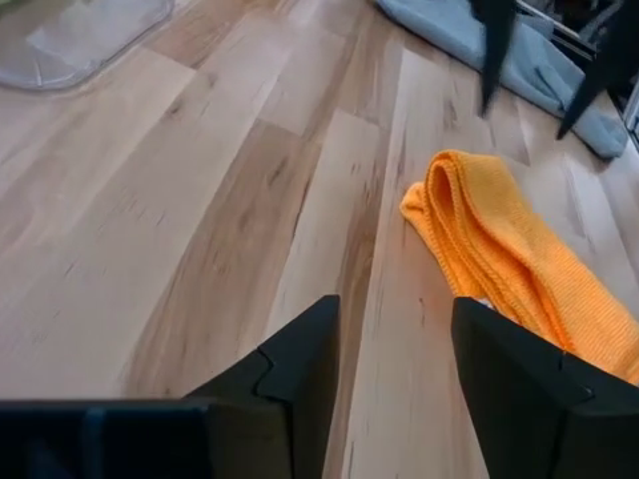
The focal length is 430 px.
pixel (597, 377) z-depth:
6.1 cm
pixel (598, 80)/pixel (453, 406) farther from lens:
pixel (598, 80)
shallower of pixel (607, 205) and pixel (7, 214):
pixel (7, 214)
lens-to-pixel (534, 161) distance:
37.0 cm
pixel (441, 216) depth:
25.0 cm
